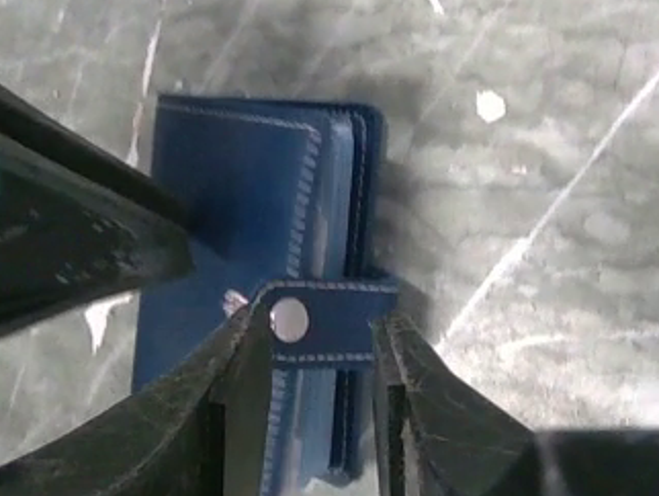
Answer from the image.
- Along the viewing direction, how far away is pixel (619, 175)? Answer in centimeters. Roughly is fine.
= 17
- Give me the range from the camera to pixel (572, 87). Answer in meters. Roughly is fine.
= 0.18
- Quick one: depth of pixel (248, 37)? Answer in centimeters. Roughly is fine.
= 23
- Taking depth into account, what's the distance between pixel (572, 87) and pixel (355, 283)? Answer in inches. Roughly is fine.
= 3
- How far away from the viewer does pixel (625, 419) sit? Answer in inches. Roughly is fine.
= 7
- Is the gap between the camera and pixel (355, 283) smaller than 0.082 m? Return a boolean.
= False
